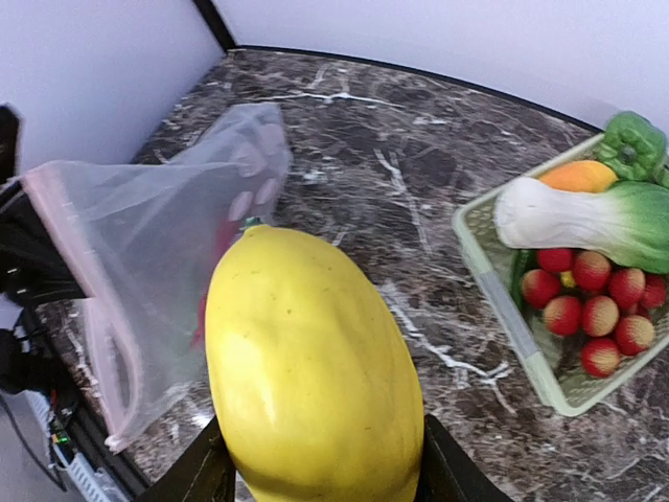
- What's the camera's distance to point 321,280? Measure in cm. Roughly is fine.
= 7
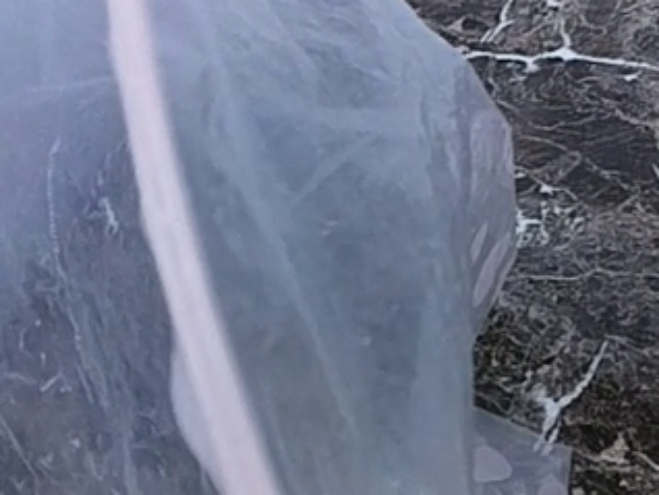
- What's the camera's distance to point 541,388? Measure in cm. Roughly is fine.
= 35
